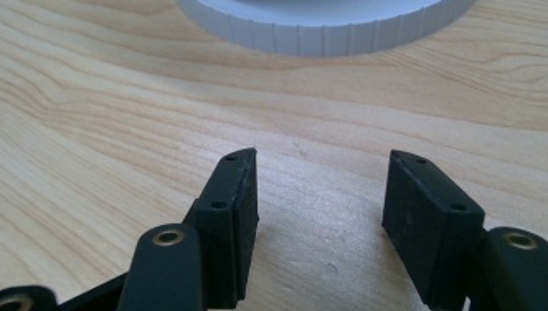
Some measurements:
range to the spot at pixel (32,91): 160 mm.
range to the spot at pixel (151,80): 155 mm.
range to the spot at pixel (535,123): 122 mm.
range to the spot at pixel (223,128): 136 mm.
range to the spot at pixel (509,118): 124 mm.
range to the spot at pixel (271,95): 143 mm.
